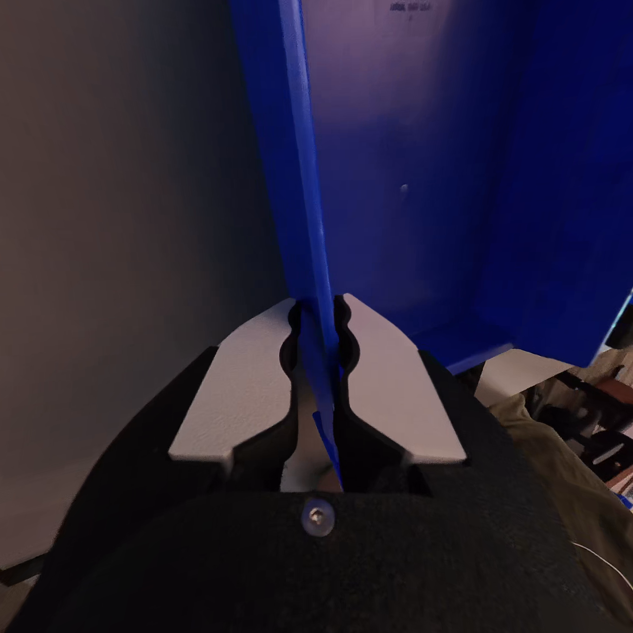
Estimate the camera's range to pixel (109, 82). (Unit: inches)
4.8

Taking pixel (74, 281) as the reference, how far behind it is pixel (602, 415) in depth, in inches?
58.0

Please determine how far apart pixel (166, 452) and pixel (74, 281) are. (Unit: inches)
5.3

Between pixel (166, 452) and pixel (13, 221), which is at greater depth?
pixel (13, 221)

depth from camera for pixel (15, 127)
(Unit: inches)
4.6

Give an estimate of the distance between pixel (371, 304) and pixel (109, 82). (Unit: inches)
7.3

